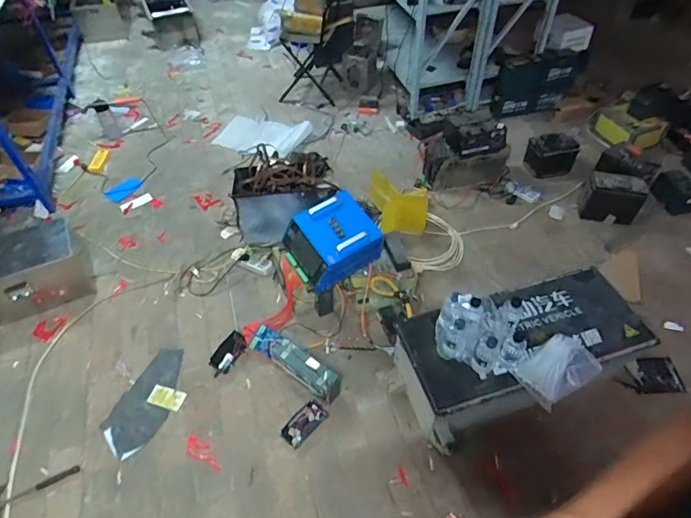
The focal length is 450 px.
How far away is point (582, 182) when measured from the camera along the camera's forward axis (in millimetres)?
2265

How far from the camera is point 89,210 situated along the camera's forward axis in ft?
7.44

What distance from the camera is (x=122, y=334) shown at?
1755mm

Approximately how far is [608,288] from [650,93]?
1.39 meters

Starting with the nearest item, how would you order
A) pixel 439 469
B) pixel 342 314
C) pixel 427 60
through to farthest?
pixel 439 469 → pixel 342 314 → pixel 427 60

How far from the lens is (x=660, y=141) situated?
7.389 ft

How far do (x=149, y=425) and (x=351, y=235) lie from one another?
3.123 ft

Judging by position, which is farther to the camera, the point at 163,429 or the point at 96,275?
the point at 96,275

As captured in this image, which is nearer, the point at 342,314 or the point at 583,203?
the point at 342,314

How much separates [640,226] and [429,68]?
1399mm

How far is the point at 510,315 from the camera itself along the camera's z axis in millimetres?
1410

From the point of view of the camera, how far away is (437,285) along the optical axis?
1.86 meters

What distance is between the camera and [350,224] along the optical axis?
64.13 inches

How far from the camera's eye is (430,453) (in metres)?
1.45

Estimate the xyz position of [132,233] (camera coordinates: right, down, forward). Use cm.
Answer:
(-100.3, -12.1, 212.4)

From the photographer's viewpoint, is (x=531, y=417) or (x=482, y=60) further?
(x=482, y=60)

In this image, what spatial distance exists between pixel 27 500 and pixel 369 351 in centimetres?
115.7

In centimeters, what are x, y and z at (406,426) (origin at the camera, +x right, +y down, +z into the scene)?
(20.2, 55.8, 150.3)

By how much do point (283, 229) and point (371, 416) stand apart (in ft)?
2.90

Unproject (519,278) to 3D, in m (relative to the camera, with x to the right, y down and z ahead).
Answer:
(0.738, 0.085, 1.918)

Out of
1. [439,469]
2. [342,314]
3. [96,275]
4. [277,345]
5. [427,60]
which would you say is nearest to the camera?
[439,469]

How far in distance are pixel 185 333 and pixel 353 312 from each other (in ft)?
2.18

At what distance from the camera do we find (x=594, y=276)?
5.102ft
